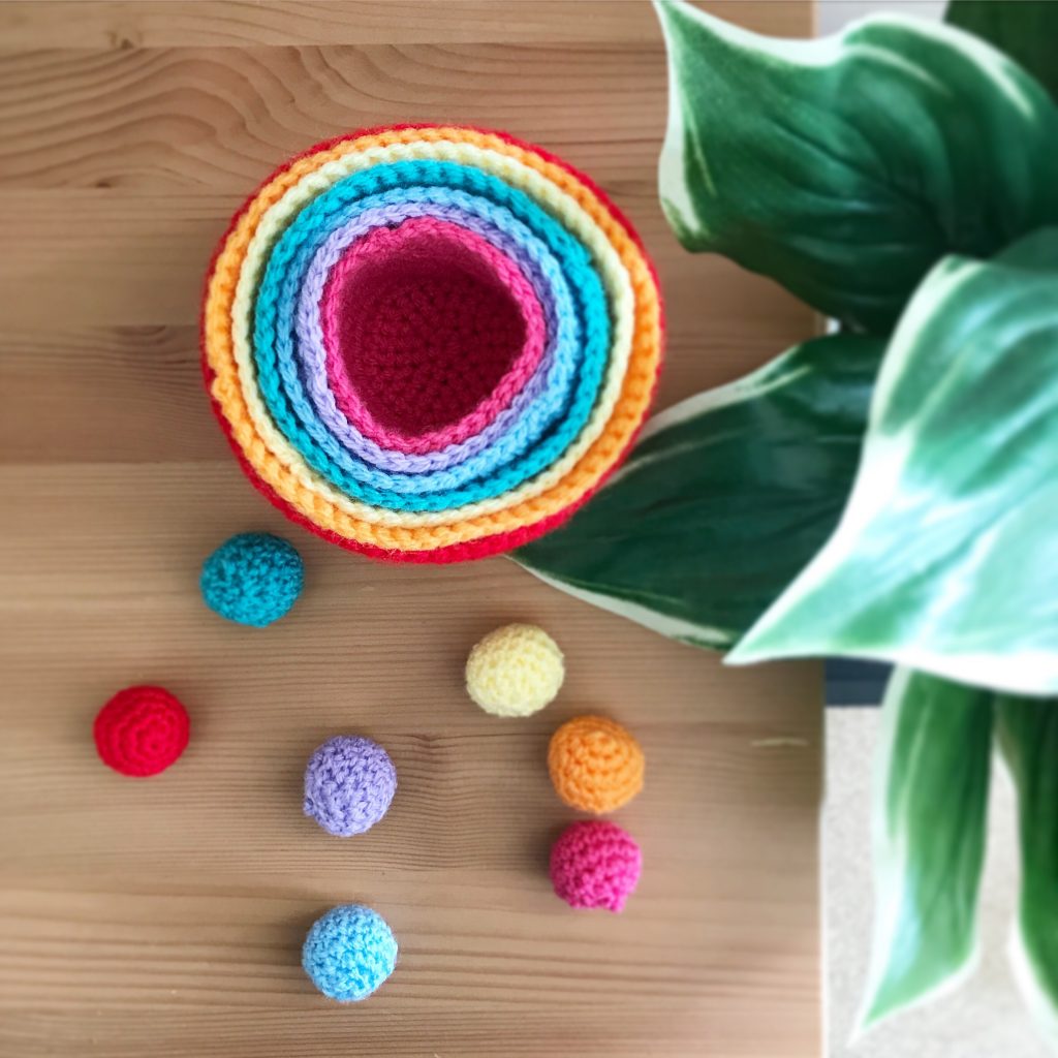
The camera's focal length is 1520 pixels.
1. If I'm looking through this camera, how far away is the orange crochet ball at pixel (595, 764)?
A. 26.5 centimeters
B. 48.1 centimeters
B
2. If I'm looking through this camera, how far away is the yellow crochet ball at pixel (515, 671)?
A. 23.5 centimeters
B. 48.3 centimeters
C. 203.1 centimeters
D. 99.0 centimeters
B
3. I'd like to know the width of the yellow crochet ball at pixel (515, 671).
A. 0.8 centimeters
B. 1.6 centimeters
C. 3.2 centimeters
C
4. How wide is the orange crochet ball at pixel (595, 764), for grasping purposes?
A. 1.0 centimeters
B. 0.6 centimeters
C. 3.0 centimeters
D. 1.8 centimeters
C
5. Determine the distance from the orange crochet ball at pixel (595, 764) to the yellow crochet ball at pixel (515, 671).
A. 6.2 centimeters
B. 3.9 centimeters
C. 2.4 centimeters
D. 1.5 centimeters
B
